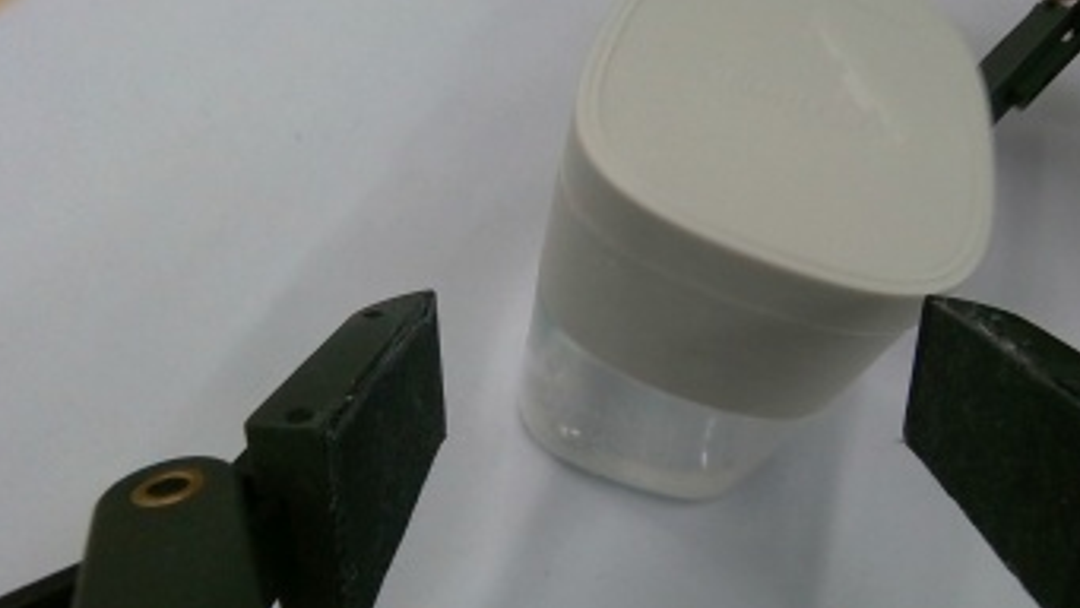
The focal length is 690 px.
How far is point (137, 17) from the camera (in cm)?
25.6
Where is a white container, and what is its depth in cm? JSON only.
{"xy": [774, 201], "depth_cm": 11.1}
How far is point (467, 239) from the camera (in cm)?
23.2
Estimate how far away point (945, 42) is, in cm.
14.1
